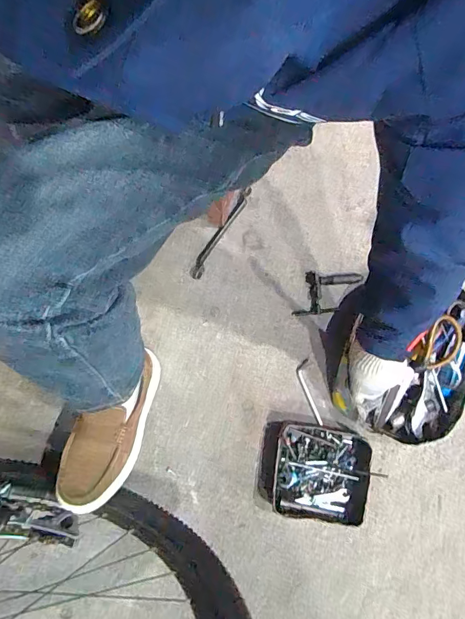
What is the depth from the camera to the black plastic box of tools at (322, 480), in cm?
70.8
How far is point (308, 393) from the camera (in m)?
0.740
